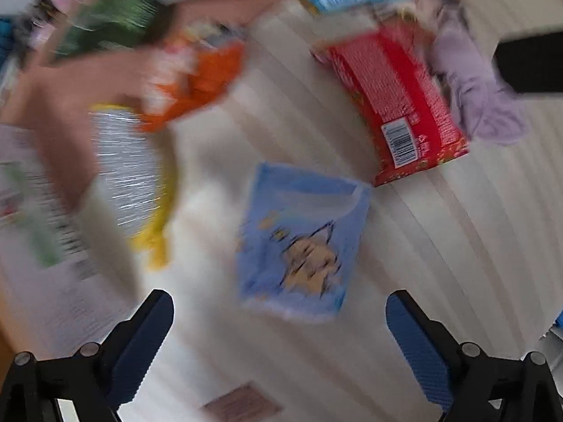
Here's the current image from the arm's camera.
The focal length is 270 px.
If the blue tissue pack at (304,222) were knocked directly away from the red pack at (396,96), would it slide toward the left or right edge of the picture? Left
If something were placed exactly halfway between the blue tissue pack at (304,222) and the red pack at (396,96), would it appear to the right of the blue tissue pack at (304,222)? Yes
